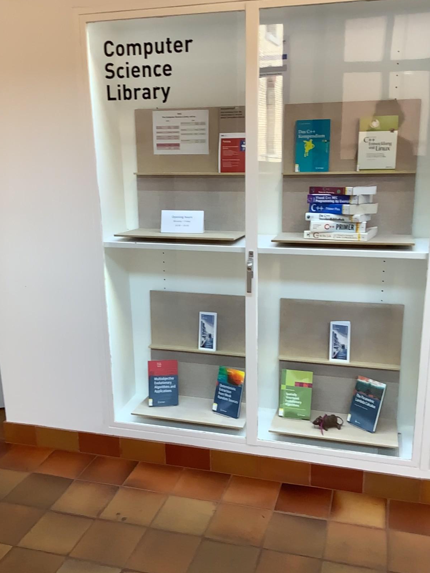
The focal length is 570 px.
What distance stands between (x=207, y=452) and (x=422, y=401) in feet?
3.53

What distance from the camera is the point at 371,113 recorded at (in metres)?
2.61

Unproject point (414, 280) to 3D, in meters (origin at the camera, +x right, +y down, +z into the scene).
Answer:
(0.96, -0.03, 2.76)

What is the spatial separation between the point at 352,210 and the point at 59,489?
189cm

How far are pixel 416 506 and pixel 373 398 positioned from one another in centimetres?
53

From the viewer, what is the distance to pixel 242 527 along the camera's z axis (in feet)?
8.00

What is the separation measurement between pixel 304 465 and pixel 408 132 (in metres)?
1.62

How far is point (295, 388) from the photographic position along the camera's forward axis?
2939 mm

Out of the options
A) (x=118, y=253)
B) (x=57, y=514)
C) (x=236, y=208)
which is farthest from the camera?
(x=118, y=253)

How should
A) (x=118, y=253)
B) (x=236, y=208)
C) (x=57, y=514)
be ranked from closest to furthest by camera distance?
(x=57, y=514)
(x=236, y=208)
(x=118, y=253)

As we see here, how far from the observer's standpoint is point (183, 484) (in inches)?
109

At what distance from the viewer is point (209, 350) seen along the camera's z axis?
3.11 m

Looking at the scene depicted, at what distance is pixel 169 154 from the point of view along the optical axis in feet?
9.60

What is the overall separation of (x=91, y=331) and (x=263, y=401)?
3.06 ft

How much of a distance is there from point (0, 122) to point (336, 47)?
63.6 inches

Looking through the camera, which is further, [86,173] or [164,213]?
[164,213]

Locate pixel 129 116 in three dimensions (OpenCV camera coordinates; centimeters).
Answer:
(-44, -87, 293)

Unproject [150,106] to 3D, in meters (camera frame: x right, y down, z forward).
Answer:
(-0.33, -0.92, 2.92)

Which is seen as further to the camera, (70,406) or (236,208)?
(70,406)

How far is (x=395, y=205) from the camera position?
266 centimetres

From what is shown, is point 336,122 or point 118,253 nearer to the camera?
point 336,122

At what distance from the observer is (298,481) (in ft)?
9.03

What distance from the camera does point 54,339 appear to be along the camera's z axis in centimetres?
298
